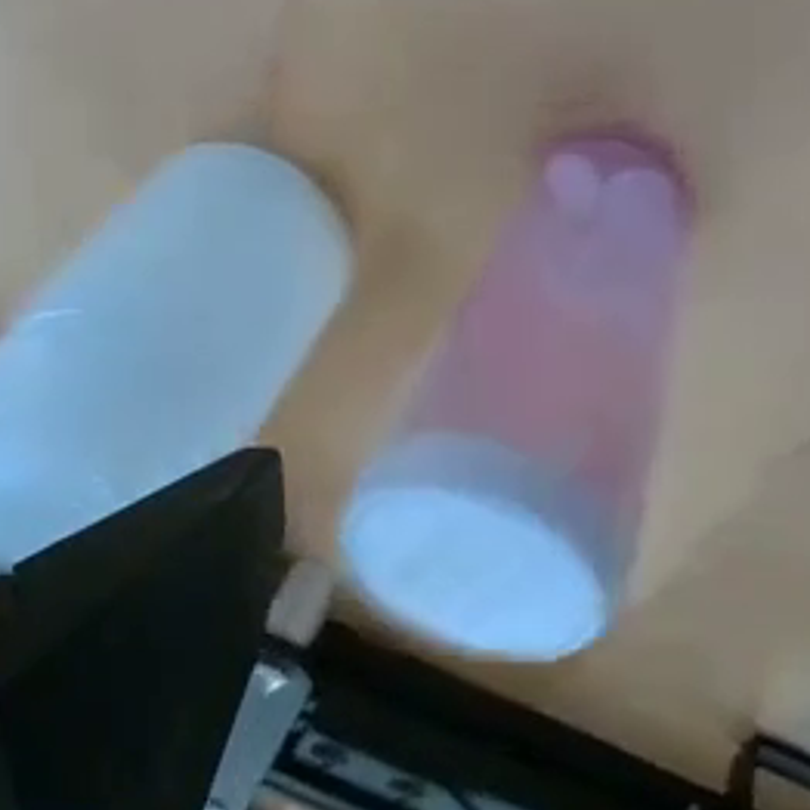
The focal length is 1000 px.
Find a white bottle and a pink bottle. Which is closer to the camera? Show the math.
White bottle: at (131, 375), depth ≈ 11.8 cm
Pink bottle: at (496, 505), depth ≈ 8.5 cm
Comparison: 8.5 < 11.8
Answer: pink bottle
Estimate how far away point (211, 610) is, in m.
0.09
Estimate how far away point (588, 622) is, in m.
0.09
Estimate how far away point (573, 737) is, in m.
0.24
